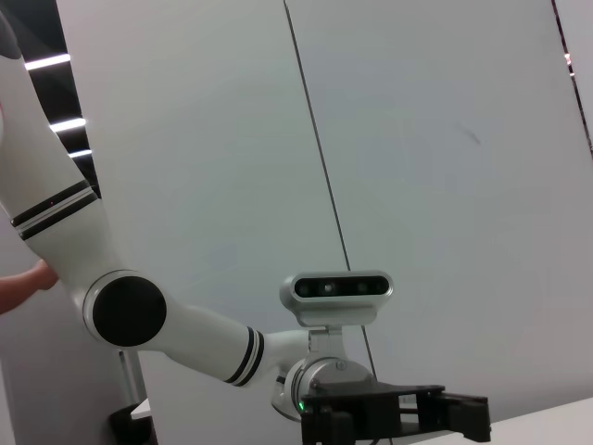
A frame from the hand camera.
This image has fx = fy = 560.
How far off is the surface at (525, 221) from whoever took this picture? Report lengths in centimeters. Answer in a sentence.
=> The surface at (525, 221) sits about 85.7 cm away.
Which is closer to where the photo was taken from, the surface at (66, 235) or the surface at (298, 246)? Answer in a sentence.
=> The surface at (66, 235) is nearer.
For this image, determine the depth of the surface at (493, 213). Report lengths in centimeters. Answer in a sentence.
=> Its depth is about 86.3 cm.
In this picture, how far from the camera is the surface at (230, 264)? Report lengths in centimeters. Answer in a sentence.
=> It's roughly 91.0 cm from the lens.
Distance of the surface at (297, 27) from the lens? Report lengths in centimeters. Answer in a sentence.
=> The camera is 91.2 cm from the surface at (297, 27).
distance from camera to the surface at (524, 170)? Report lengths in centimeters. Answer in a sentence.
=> Its depth is about 86.1 cm.
